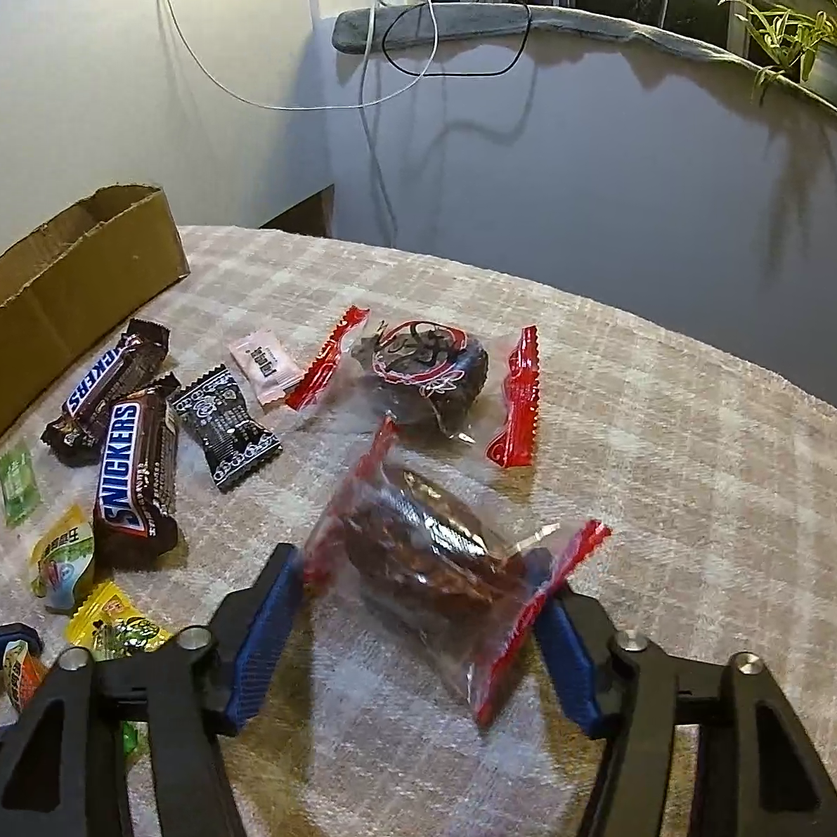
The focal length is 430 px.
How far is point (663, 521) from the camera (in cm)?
12.9
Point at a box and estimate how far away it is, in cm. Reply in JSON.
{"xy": [106, 255], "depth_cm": 18.7}
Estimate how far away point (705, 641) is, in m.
0.102
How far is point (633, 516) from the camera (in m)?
0.132
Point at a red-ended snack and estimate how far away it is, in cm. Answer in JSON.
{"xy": [418, 372], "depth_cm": 13.9}
